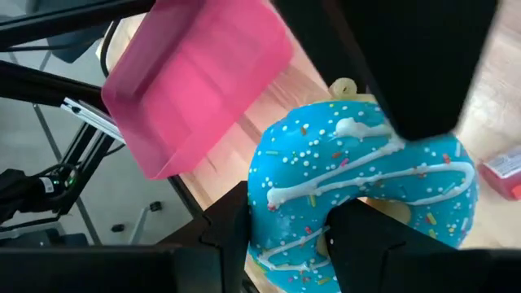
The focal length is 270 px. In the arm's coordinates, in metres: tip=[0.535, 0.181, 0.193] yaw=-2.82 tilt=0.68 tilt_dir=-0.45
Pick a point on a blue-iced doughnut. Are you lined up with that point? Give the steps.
Blue-iced doughnut: at (334, 157)
Where the gripper would land if it went straight down: (286, 192)
Gap right in the image ≈ 0.026 m
Gap up in the image ≈ 0.012 m
Image right, in the arm's axes = (cos(yaw), sin(yaw)) = (cos(-2.82), sin(-2.82)) = (-0.949, -0.316)
Image up, in the arm's axes = (-sin(yaw), cos(yaw)) = (0.316, -0.949)
Move = gap right × image right + gap up × image up = 0.026 × (-0.949, -0.316) + 0.012 × (0.316, -0.949) = (-0.021, -0.020) m
Target = tip + move = (0.535, 0.181) + (-0.021, -0.020) = (0.514, 0.161) m
Length of the move = √((-0.021)² + (-0.020)²) = 0.029 m
Lined up (within 0.02 m)? 0.029 ≥ 0.02, so no
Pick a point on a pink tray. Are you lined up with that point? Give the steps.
Pink tray: at (207, 55)
Where the gripper would land if it went straight down: (286, 192)
Gap right in the image ≈ -0.213 m
Gap up in the image ≈ 0.181 m
Image right, in the arm's axes = (cos(yaw), sin(yaw)) = (cos(-2.82), sin(-2.82)) = (-0.949, -0.316)
Image up, in the arm's axes = (-sin(yaw), cos(yaw)) = (0.316, -0.949)
Move = gap right × image right + gap up × image up = -0.213 × (-0.949, -0.316) + 0.181 × (0.316, -0.949) = (0.259, -0.104) m
Target = tip + move = (0.535, 0.181) + (0.259, -0.104) = (0.794, 0.077) m
Length of the move = √(0.259² + (-0.104)²) = 0.279 m
Lined up (within 0.02 m)? 0.279 ≥ 0.02, so no
